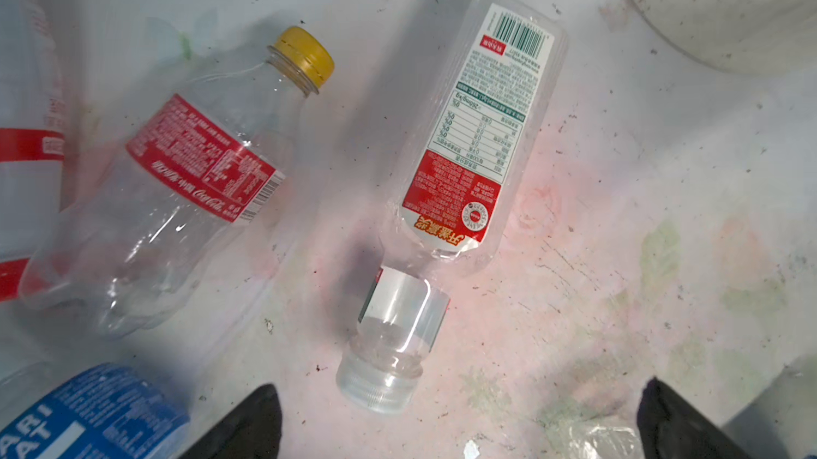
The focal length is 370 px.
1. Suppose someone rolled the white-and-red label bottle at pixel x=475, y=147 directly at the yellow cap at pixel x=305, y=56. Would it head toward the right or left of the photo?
Left
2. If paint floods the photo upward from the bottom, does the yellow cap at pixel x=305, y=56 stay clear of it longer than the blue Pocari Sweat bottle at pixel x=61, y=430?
Yes
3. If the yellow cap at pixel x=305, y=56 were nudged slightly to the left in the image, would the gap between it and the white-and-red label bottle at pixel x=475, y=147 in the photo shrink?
No
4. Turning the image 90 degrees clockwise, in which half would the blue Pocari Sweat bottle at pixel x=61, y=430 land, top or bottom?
Top
